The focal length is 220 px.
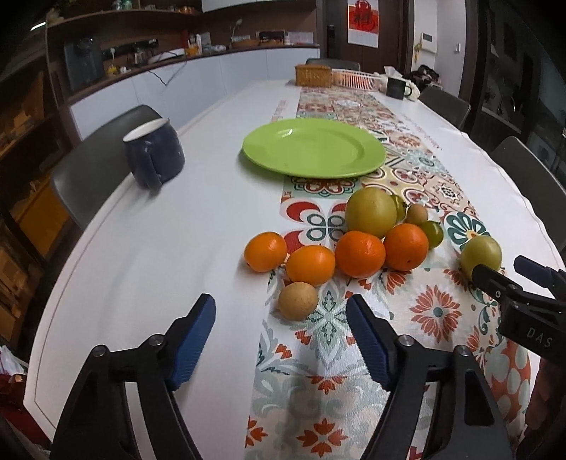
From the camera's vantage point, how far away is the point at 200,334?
89mm

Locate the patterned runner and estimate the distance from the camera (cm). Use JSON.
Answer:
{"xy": [329, 357], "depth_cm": 13.3}

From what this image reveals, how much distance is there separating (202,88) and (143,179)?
149.9 centimetres

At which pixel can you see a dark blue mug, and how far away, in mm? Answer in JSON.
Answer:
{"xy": [153, 155], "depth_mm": 247}

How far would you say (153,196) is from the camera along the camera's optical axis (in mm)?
271

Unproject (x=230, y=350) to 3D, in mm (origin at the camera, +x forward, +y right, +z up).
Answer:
(139, -36, -79)

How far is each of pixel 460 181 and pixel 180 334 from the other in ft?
1.415

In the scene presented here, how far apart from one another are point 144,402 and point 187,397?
0.101 metres

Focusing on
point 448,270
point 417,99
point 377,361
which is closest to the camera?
point 377,361

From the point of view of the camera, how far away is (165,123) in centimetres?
24.4

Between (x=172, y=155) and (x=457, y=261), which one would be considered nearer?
(x=457, y=261)

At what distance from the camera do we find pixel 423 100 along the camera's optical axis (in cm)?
72.0

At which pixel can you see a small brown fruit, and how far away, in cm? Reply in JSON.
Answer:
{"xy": [298, 300], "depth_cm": 13.9}

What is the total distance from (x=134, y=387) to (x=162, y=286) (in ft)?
0.318

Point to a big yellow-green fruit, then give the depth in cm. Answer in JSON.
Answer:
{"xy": [370, 211], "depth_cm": 16.9}

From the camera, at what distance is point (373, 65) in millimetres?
1611

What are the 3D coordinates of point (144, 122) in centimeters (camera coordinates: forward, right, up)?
(40.8, -34.3, 29.7)

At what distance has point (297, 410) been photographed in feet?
0.359

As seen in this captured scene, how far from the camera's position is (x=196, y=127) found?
45.5cm

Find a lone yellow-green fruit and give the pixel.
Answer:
(481, 257)

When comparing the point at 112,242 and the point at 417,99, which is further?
the point at 417,99

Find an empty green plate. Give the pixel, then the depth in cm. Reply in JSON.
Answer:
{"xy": [313, 147], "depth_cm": 32.1}

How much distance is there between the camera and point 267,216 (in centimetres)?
22.7
